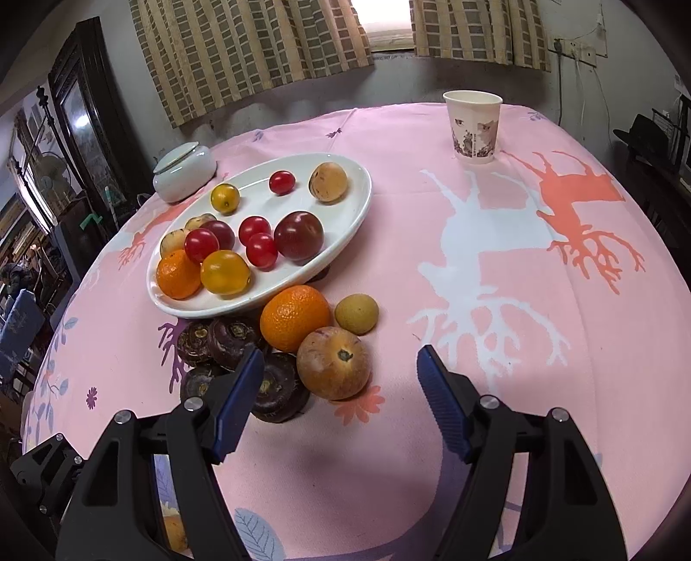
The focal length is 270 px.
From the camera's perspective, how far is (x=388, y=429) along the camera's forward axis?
128mm

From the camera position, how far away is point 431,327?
16.1cm

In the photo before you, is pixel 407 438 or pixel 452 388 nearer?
pixel 452 388

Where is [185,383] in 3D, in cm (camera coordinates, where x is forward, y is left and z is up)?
(15.0, 10.8, -7.0)

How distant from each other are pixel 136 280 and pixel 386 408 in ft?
1.16

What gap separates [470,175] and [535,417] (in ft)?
0.87

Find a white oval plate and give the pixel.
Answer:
(346, 216)

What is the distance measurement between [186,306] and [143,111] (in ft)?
4.87

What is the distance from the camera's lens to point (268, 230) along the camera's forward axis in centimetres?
24.0

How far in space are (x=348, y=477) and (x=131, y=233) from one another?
0.55m

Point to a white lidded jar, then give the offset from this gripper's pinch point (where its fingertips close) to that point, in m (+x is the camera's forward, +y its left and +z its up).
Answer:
(184, 171), offset (0.266, 0.292, 0.239)

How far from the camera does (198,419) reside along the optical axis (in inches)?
2.59

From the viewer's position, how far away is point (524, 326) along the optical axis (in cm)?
13.9

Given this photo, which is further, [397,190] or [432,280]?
[397,190]

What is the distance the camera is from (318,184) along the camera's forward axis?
25.1 centimetres

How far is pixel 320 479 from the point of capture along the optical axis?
116 mm

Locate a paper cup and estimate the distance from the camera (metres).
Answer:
(473,126), 0.235 metres

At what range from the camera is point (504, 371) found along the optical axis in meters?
0.13

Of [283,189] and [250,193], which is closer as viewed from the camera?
[283,189]

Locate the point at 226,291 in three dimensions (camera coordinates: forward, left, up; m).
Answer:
(0.198, 0.092, -0.008)

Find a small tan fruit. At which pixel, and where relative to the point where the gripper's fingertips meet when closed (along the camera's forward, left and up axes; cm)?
[356,314], offset (3.3, -0.8, 1.6)

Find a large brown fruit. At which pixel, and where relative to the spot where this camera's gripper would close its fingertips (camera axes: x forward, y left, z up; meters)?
[334,363], offset (0.004, 0.005, -0.005)
